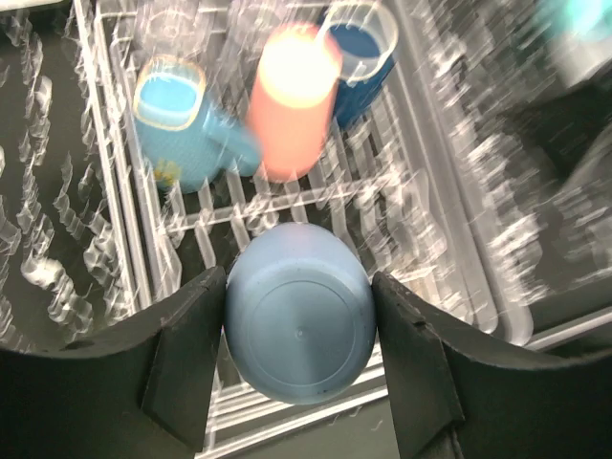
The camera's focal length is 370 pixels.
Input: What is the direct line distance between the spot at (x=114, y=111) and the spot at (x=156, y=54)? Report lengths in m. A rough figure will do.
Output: 0.12 meters
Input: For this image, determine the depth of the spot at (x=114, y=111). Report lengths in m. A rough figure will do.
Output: 0.40 meters
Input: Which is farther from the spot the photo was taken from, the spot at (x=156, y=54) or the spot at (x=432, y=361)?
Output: The spot at (x=156, y=54)
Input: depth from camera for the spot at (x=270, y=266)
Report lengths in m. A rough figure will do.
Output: 0.12 meters
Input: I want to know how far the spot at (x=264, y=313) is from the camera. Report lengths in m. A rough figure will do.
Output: 0.12 meters
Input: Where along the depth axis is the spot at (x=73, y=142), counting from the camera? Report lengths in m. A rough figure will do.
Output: 0.39 meters
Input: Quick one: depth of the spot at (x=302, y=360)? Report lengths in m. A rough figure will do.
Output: 0.13 meters
